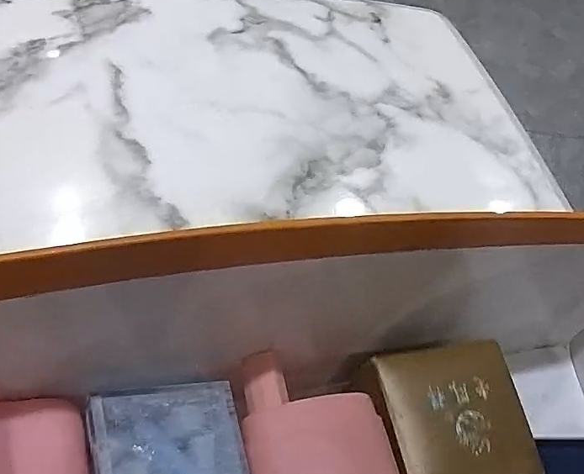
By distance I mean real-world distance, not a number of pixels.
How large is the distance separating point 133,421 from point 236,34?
0.943 ft

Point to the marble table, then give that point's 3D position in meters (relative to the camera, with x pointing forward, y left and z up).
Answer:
(130, 120), at (0.326, 0.085, 0.064)

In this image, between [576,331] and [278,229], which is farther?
[576,331]

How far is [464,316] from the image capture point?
0.230 metres

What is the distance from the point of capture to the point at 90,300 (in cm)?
15.0

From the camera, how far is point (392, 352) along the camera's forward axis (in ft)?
0.776

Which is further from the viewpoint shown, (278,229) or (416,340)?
(416,340)

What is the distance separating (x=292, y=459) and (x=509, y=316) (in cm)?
11.5

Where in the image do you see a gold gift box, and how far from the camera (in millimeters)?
(458, 427), 213 millimeters

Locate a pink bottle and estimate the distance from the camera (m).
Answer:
(323, 465), 0.184 m

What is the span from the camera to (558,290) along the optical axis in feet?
0.783

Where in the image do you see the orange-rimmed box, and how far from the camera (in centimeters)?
(273, 238), 15.5 centimeters

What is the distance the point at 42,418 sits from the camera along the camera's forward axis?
0.175 m

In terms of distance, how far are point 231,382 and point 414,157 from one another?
20.9 cm

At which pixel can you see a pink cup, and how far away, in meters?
[24, 473], 0.164 meters

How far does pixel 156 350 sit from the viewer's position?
180 millimetres

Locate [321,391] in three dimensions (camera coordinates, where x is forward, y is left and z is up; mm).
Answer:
(245, -12, -61)

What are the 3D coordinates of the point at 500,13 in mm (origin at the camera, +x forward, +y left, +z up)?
(1480, -522, 590)

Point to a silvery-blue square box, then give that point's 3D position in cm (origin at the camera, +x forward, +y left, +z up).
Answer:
(167, 452), at (18.0, 3.8, -6.5)

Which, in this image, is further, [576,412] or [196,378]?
[576,412]

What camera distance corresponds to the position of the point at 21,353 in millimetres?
157

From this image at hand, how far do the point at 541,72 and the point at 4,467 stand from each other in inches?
56.89

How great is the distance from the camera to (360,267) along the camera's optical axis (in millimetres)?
178
